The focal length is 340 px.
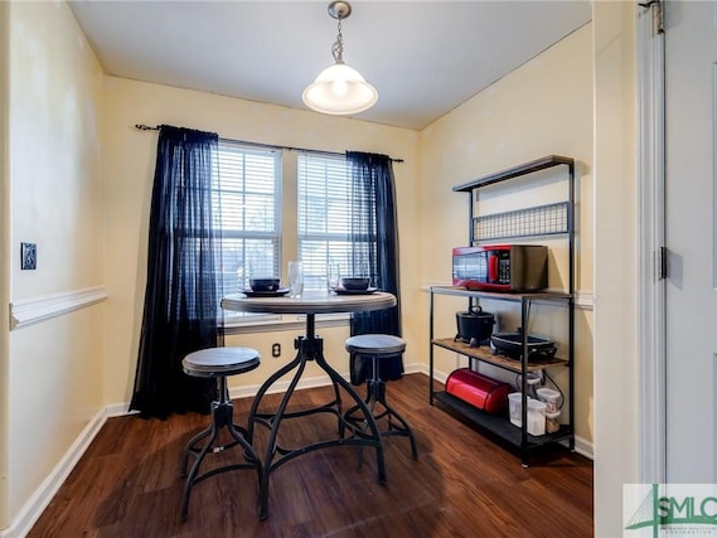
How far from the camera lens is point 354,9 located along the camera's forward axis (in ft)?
6.21

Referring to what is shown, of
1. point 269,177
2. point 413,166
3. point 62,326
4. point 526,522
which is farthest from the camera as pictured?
point 413,166

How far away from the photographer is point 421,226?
3.58 metres

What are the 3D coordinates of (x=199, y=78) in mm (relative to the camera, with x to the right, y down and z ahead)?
(-1230, -1471, 2583)

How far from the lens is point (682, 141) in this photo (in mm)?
1064

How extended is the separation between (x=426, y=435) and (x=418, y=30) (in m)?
2.55

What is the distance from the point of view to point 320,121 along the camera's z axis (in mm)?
3178

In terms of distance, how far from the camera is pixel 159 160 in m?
2.55

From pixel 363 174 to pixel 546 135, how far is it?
154cm

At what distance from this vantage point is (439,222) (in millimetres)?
3331

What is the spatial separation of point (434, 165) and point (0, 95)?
3.04m

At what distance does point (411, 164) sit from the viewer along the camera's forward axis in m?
3.58

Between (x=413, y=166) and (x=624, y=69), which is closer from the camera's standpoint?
(x=624, y=69)

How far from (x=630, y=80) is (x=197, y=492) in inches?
96.4

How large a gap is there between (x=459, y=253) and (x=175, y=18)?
2.35m

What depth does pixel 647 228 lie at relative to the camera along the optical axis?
1.12 m

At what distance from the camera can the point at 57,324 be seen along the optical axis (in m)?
1.71

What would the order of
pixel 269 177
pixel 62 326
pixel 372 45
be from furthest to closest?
pixel 269 177 → pixel 372 45 → pixel 62 326

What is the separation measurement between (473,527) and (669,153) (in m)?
1.57

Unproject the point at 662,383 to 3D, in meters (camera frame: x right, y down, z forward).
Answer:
(0.96, 0.36, 1.10)

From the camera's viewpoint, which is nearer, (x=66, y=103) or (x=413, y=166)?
(x=66, y=103)

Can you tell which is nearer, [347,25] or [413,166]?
[347,25]

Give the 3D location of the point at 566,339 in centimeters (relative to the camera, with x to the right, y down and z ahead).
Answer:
(129, 44, 215)
